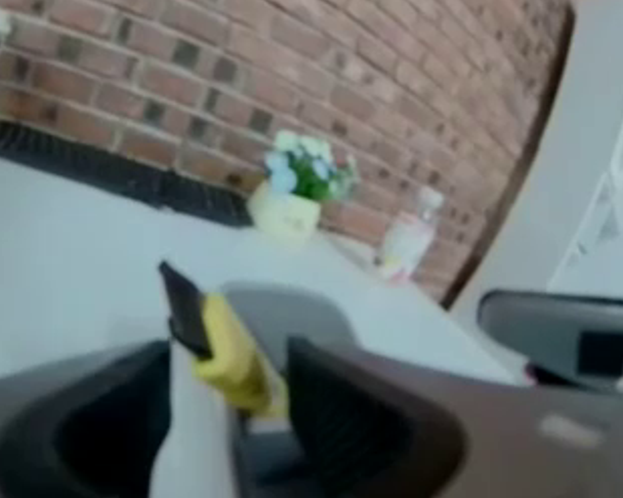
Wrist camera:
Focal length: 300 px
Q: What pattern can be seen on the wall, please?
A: The wall has a brick pattern of reddish-brown blocks with some darker ones among them.
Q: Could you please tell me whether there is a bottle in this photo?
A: Yes, there is a bottle standing near the wall.
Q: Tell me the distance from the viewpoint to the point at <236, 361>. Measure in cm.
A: I'd estimate 8.5 centimetres.
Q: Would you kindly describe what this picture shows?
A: A gripper's dark fingers are around a yellow and black object above a pale surface, with a small potted plant and a bottle in front of a wall.
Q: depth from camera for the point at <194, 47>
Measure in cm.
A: About 39.8 centimetres.
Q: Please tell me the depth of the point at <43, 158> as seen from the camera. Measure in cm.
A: About 27.2 centimetres.
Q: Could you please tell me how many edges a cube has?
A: Twelve edges.
